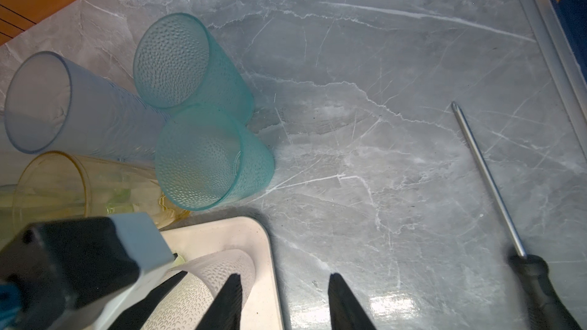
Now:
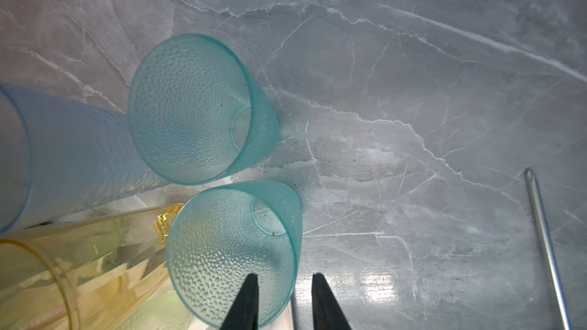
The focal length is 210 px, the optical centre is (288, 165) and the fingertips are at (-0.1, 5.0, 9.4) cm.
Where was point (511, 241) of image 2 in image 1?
[453, 165]
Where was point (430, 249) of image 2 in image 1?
[385, 182]
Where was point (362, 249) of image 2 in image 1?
[328, 192]
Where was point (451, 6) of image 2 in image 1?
out of view
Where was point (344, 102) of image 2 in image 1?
[301, 74]
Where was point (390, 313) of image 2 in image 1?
[359, 248]
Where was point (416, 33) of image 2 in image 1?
[350, 16]
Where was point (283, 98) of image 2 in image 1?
[255, 79]
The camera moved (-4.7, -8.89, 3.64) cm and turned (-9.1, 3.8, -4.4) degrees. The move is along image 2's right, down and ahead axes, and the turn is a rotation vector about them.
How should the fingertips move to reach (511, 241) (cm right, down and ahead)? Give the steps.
Match in image 1: (453, 165)
Lens distortion: small
With the camera's turn undone = (453, 165) rotated by (9.1, -3.8, 4.4) degrees = (434, 144)
Parallax in y = 144 - 241 = -97 px
Pixels from centre = 144 - 165 = -21 px
Depth = (focal length * move down - pixels from centre * move ahead) / parallax = (210 * (-8.89) - (-21) * 3.64) / (-97) = (-1866.9 - (-76.44)) / (-97) = -1790.46 / (-97) = 18.5 cm
Right of the camera: about 19.8 cm
Down from the camera: about 6.4 cm
Offset = (right, down, depth) - fingertips = (19.8, 6.4, 18.5) - (-0.1, 5.0, 9.4) = (19.9, 1.4, 9.1) cm
Between the fingers? no
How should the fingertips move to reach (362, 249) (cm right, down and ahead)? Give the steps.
Match in image 1: (328, 192)
Lens distortion: small
With the camera's turn undone = (328, 192) rotated by (9.1, -3.8, 4.4) degrees = (313, 161)
Parallax in y = 161 - 249 = -88 px
Pixels from centre = 161 - 165 = -4 px
Depth = (focal length * move down - pixels from centre * move ahead) / parallax = (210 * (-8.89) - (-4) * 3.64) / (-88) = (-1866.9 - (-14.56)) / (-88) = -1852.34 / (-88) = 21.0 cm
Right of the camera: about 7.4 cm
Down from the camera: about 8.0 cm
Offset = (right, down, depth) - fingertips = (7.4, 8.0, 21.0) - (-0.1, 5.0, 9.4) = (7.5, 3.0, 11.6) cm
Between the fingers? no
